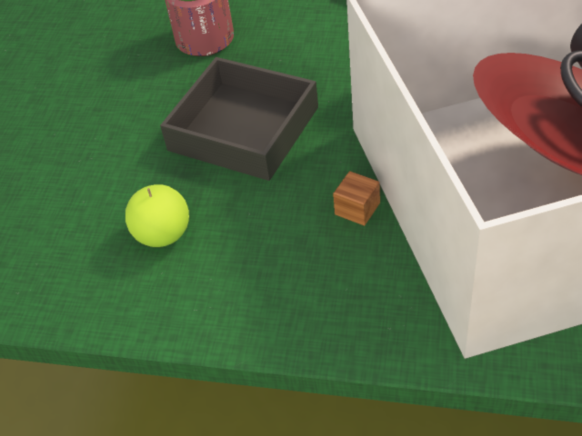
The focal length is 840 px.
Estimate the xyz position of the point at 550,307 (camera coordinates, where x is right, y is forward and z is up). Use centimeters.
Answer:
(21.2, 68.2, -7.3)

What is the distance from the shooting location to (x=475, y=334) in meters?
0.68

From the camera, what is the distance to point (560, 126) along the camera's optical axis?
0.76 m

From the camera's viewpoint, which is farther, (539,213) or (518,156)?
(518,156)

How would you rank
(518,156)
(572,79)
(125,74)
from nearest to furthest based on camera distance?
(572,79) < (518,156) < (125,74)

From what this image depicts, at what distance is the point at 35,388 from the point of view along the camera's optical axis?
1.44 meters

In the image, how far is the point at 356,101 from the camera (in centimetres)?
85.2

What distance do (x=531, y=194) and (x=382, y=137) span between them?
0.525 ft

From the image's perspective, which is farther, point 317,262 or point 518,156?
point 518,156

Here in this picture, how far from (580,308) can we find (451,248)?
0.13 metres

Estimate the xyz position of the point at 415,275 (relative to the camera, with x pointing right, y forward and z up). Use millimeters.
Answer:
(114, 766, -53)

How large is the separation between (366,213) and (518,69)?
200 mm

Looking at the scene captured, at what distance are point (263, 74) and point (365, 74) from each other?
0.570 ft

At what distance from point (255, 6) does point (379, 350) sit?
20.85 inches

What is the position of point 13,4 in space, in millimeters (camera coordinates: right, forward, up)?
(-371, 1118, 285)

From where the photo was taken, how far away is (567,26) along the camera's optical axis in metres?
0.87

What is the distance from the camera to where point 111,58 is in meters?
1.02

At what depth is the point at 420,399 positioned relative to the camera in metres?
0.70

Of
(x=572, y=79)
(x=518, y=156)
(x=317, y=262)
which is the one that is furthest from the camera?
(x=518, y=156)

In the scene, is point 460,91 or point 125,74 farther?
point 125,74

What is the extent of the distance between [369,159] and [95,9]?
1.510 ft

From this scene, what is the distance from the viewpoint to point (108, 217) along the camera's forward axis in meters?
0.85

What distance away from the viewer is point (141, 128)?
933mm
